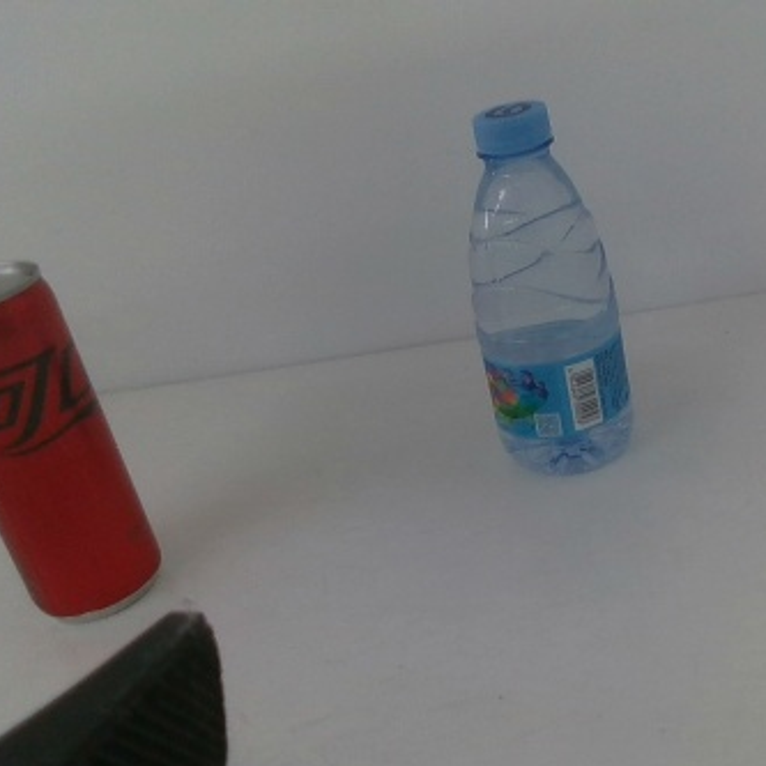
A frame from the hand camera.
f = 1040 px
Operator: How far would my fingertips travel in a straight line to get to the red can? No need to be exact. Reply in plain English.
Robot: I'd put it at 34 centimeters.
